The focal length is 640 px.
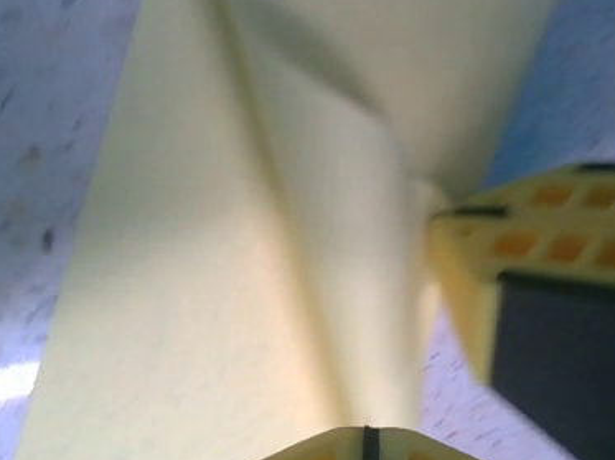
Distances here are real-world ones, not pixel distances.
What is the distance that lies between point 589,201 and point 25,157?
0.380 feet

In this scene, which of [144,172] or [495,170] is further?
[495,170]

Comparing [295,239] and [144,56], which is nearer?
[144,56]

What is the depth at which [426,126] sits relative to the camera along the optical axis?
15.4cm

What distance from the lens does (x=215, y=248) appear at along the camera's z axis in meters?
0.129

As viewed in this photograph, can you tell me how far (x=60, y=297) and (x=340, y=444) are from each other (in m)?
0.059

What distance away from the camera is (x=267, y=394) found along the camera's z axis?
14.9cm

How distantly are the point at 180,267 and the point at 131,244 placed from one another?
0.011m

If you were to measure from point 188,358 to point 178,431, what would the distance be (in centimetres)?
1.7

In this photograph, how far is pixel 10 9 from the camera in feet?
0.321

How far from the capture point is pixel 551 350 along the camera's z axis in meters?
0.125

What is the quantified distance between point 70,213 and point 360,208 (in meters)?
0.061

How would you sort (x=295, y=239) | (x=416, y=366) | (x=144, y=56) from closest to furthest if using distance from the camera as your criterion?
1. (x=144, y=56)
2. (x=295, y=239)
3. (x=416, y=366)

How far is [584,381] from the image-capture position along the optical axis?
4.87 inches

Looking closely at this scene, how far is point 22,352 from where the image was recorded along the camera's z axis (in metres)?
0.114

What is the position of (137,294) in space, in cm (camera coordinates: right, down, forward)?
(-3.1, 1.2, 12.3)

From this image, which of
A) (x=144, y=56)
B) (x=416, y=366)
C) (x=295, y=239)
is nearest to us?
(x=144, y=56)

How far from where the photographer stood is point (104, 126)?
111mm

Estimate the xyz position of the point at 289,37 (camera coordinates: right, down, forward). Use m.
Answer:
(-0.003, -0.037, 0.125)

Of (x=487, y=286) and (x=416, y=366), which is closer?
(x=487, y=286)

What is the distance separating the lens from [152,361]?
0.423 ft

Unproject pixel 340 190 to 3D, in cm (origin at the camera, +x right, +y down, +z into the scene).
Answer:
(0.7, -0.9, 13.9)
